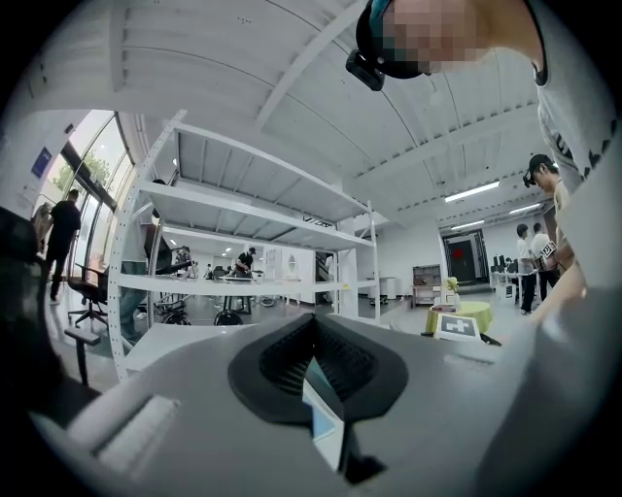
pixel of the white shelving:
(243, 286)
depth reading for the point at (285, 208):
1.57 m
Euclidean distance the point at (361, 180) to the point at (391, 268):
3.25 m
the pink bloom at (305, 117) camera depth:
pink bloom not found
